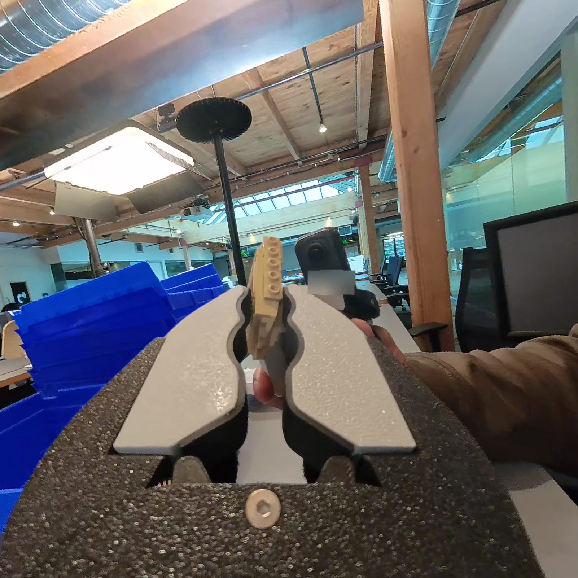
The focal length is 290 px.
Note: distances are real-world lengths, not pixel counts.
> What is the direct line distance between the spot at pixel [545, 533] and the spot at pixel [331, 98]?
5.31 m
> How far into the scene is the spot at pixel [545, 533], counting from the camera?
0.22 m
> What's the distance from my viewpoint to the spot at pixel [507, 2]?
3.11 m
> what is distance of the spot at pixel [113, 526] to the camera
0.04 m
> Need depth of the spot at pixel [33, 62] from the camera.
2.17 m
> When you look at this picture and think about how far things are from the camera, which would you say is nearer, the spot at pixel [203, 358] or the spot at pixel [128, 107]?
the spot at pixel [203, 358]
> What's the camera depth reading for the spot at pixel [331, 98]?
4.61 m
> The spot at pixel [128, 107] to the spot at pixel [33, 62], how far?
0.81 m
